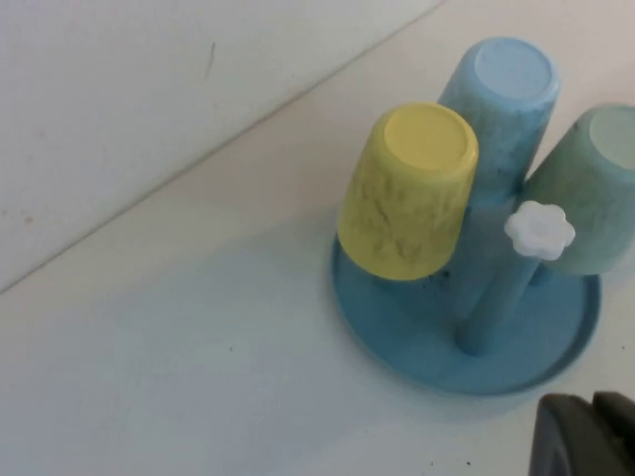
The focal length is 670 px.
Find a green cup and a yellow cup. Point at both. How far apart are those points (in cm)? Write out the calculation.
Green cup: pixel (608, 171), depth ~ 35.0 cm
Yellow cup: pixel (401, 215), depth ~ 36.1 cm
Offset across the image ~ 10.7 cm
Depth offset = 36.1 - 35.0 = 1.1 cm
Straight-line distance = sqrt(offset across the image**2 + depth offset**2) = sqrt(10.7**2 + 1.1**2) = 10.8 cm
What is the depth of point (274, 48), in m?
0.501
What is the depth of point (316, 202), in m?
0.523
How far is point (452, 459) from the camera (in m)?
0.441
